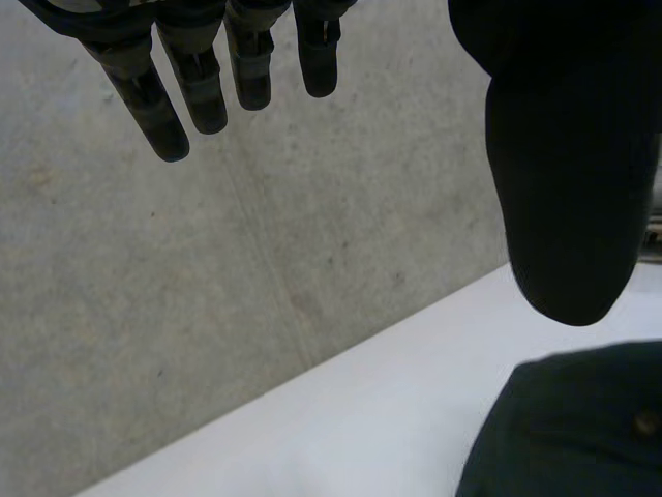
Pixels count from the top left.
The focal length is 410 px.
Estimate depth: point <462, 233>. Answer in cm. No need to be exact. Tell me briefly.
From the viewpoint of this photo, point <462, 233> is 81 centimetres away.
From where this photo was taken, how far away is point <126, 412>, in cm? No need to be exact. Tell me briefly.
Seen from the camera, point <126, 412> lies at a depth of 56 centimetres.
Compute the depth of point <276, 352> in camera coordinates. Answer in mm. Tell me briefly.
The z-distance from the camera to point <276, 352> is 652 millimetres.
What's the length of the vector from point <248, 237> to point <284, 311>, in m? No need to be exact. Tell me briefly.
The segment joining point <248, 237> and point <284, 311> has a length of 0.13 metres.
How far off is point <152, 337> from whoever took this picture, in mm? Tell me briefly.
From the viewpoint of this photo, point <152, 337> is 582 millimetres away.
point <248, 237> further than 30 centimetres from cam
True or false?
True.
